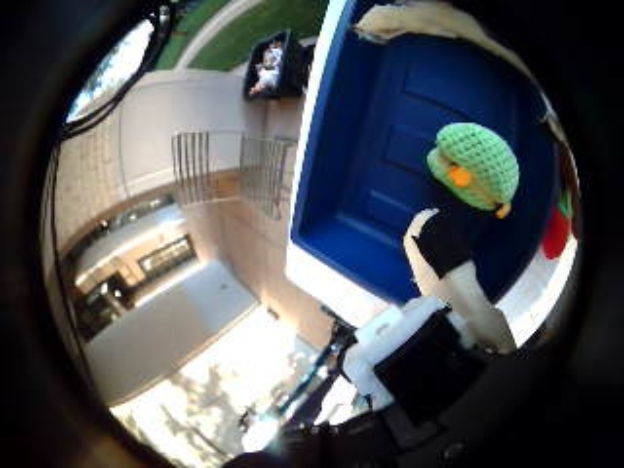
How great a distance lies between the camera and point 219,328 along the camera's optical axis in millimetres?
2382

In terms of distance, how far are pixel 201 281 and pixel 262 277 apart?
7.389ft

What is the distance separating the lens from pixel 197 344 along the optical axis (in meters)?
1.949

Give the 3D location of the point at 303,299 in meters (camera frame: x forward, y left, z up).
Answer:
(1.934, 0.106, -0.957)

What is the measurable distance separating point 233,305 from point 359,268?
3.687m

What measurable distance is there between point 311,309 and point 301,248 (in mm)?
2055

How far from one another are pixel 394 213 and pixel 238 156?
131.8 centimetres

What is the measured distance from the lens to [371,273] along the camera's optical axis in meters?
0.156

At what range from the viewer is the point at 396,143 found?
0.507 feet

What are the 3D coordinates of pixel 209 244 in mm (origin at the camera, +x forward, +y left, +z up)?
(3790, 2953, -424)

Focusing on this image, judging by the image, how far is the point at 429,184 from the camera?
0.150 metres

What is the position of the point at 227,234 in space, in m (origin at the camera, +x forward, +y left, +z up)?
(2.660, 1.636, -0.093)

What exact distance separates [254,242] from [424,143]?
220.6cm

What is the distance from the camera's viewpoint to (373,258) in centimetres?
17.7

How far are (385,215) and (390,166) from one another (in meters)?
0.069

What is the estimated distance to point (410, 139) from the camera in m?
0.143

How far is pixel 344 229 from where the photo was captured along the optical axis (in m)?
0.216

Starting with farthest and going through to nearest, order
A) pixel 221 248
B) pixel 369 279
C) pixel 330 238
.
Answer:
pixel 221 248 → pixel 330 238 → pixel 369 279

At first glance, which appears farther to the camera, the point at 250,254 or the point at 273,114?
the point at 250,254

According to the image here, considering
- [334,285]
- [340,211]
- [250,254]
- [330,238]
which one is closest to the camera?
[330,238]

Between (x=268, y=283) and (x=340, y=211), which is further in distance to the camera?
(x=268, y=283)

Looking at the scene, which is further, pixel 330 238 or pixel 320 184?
pixel 330 238

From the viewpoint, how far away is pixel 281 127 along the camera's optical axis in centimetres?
107.9
